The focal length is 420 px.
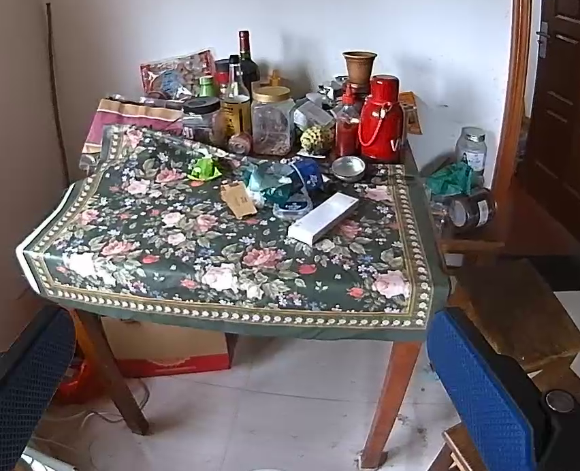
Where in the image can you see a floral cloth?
(192, 261)

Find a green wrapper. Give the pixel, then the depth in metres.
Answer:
(205,169), 0.902 metres

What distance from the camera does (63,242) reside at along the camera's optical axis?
2.327 feet

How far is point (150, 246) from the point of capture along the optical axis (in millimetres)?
700

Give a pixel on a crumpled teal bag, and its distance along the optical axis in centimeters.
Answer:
(270,179), 77.1 centimeters

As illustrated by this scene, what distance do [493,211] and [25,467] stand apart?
1330 mm

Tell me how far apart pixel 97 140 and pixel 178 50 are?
16.70 inches

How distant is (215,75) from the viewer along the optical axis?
3.579 ft

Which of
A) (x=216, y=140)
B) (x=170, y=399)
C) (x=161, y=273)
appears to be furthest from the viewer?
(x=170, y=399)

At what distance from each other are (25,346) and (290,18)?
1.199 m

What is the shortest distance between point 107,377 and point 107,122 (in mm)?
655

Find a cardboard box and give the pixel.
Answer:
(168,346)

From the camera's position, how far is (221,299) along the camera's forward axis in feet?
2.133

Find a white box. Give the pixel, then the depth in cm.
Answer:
(324, 216), 73.7 cm

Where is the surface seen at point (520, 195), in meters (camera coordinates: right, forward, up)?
(1.348, 2.180, 0.198)

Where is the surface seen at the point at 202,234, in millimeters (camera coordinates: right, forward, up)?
(-154, 730, 1)

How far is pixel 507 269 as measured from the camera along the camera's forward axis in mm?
1014

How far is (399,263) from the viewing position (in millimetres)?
646

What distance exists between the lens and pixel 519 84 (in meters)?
1.078

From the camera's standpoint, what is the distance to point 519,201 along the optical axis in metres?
2.129

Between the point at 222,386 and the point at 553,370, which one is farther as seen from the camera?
the point at 222,386

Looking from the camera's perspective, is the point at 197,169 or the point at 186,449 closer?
the point at 197,169
